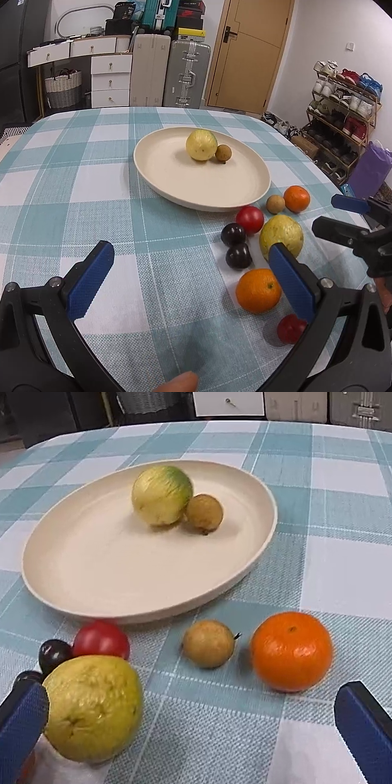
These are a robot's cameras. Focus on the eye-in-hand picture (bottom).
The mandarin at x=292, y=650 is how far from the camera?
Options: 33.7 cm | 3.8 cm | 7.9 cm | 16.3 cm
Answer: 16.3 cm
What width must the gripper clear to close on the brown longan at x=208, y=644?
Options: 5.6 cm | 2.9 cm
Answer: 2.9 cm
